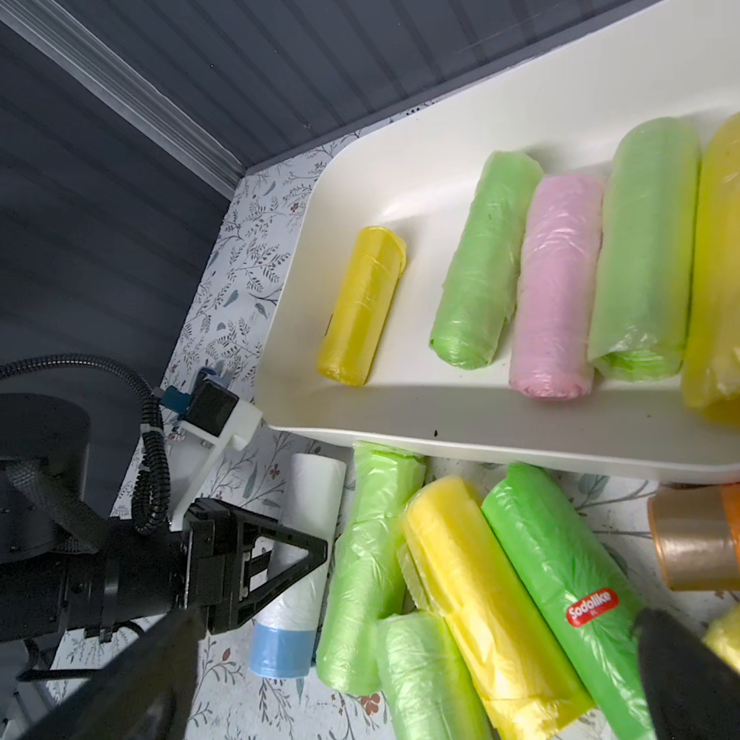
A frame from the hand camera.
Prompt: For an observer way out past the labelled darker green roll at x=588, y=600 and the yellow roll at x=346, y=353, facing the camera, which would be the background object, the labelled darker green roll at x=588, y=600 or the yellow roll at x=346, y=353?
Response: the labelled darker green roll

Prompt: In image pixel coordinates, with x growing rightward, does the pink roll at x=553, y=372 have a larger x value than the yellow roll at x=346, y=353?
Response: yes

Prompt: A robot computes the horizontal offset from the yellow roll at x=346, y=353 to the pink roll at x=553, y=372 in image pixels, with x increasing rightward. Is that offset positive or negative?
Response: positive

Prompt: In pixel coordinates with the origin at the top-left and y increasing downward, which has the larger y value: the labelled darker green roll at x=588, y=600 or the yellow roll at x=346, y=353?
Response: the labelled darker green roll

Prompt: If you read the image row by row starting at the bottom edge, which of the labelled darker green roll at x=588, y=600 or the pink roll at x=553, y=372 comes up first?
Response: the labelled darker green roll

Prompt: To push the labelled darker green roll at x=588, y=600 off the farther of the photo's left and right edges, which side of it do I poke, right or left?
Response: right

